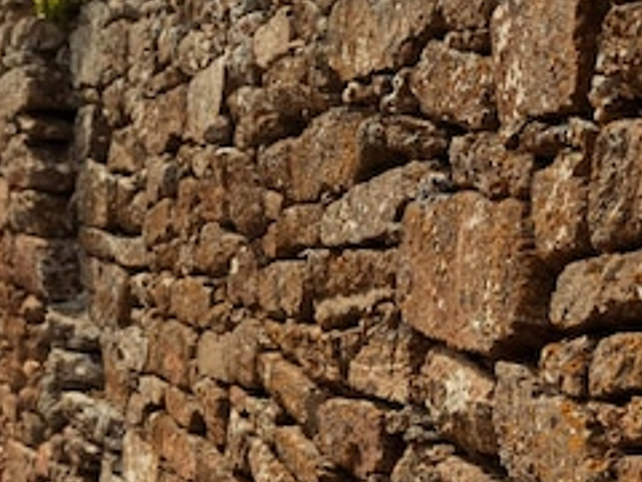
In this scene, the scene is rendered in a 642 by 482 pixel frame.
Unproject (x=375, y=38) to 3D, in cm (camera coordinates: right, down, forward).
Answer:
(9, -34, 311)

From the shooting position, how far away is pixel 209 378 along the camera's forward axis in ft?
13.7

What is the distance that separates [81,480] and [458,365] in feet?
9.17

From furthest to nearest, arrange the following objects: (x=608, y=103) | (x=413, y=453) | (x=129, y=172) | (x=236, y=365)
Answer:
(x=129, y=172), (x=236, y=365), (x=413, y=453), (x=608, y=103)

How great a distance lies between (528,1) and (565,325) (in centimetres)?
44

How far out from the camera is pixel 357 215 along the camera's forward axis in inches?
126

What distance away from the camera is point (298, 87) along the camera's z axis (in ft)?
11.6

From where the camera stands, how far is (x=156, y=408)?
15.6 feet

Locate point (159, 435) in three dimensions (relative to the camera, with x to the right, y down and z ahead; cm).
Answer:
(-41, 49, 466)

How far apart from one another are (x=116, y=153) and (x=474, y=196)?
2.49 meters

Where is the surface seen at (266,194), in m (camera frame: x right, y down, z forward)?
(-0.11, -0.09, 3.75)

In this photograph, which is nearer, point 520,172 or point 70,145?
point 520,172

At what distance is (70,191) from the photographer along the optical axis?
5.60 metres

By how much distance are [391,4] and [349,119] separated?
0.28m

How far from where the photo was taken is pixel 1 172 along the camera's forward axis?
19.9ft

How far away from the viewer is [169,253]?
4519mm

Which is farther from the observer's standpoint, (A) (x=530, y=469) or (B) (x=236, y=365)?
(B) (x=236, y=365)

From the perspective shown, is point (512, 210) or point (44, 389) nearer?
point (512, 210)

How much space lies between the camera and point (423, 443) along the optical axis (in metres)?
2.97

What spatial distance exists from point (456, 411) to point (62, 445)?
289cm

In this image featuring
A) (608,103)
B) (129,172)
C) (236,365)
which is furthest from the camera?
(129,172)

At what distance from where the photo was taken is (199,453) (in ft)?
14.0

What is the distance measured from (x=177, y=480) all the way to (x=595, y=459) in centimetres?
225
